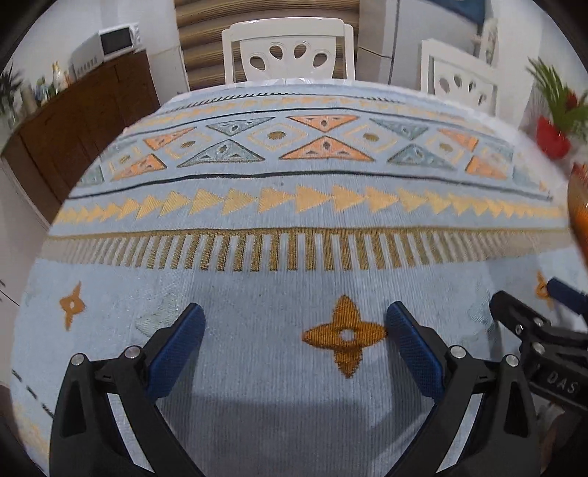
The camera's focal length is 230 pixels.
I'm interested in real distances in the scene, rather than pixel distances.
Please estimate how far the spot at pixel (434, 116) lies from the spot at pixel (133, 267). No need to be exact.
Roughly 16 in.
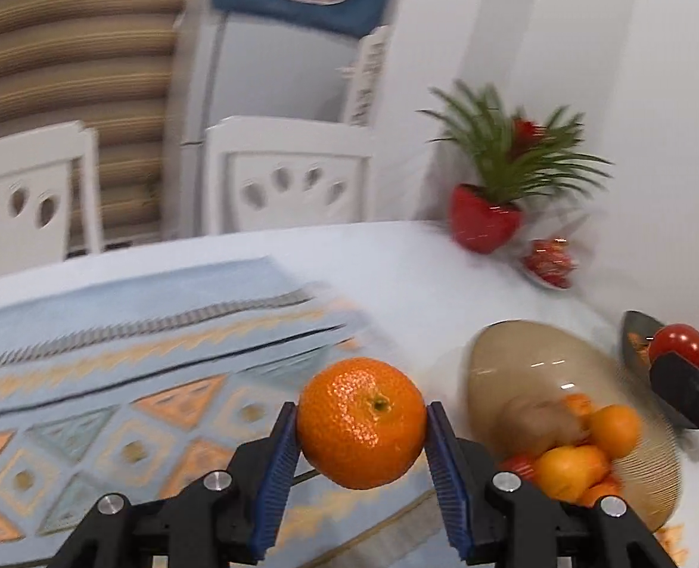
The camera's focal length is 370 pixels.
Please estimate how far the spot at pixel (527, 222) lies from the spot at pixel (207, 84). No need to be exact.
Roughly 36 in.
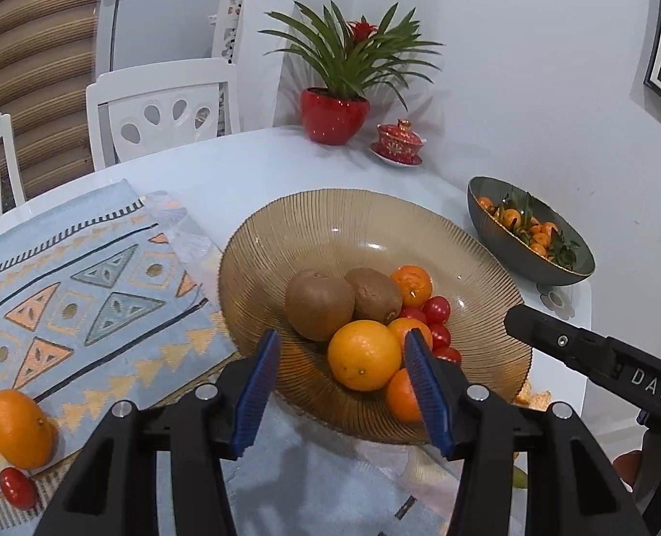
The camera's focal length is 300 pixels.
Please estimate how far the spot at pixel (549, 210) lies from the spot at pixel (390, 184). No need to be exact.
Roughly 14 in.
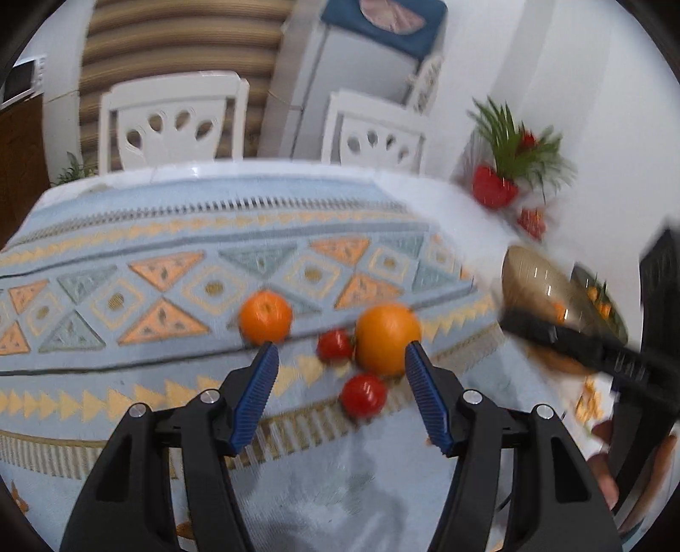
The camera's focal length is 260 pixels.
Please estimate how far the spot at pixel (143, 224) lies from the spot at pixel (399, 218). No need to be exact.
Roughly 14 in.
